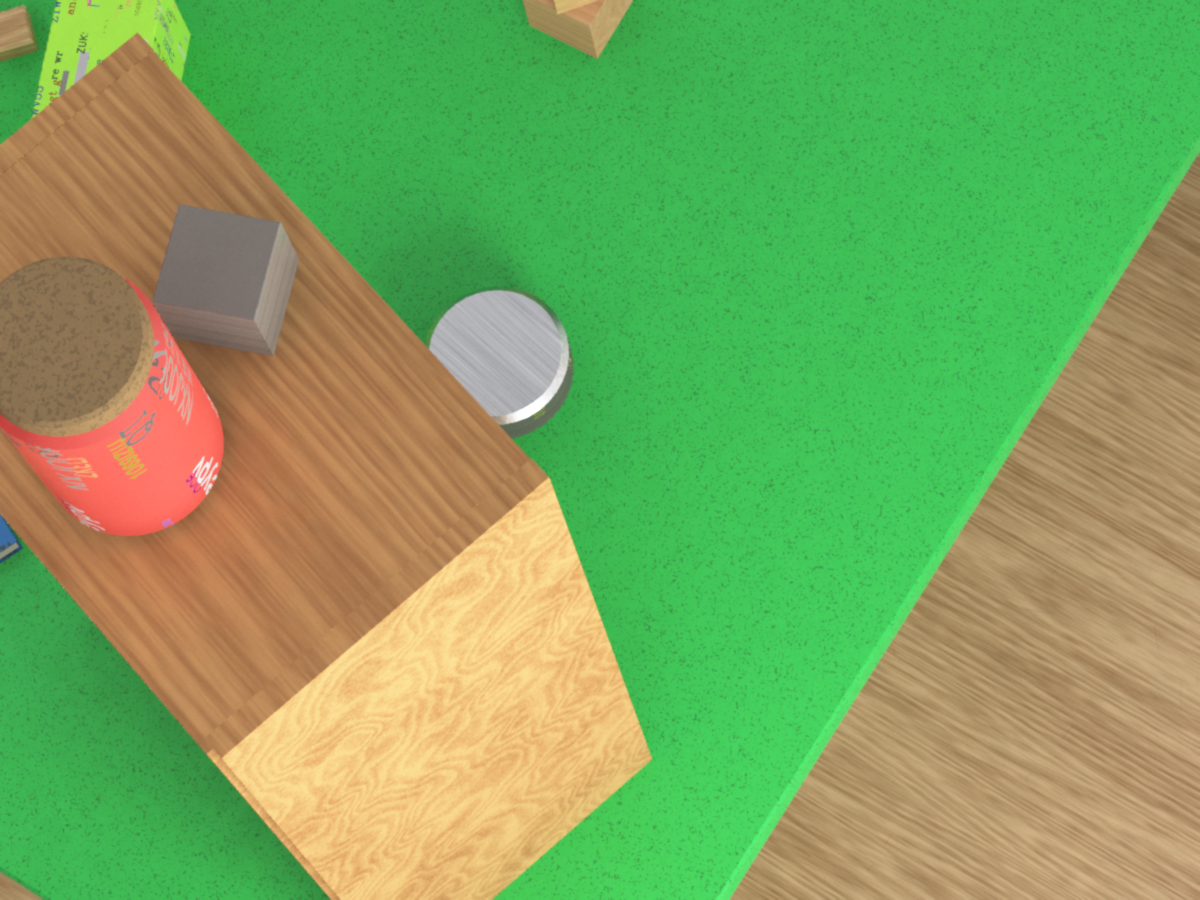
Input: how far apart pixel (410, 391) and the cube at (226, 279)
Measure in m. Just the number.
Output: 0.09
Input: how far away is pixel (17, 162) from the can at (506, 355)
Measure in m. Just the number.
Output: 0.52
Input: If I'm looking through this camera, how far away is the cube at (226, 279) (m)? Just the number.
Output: 1.59
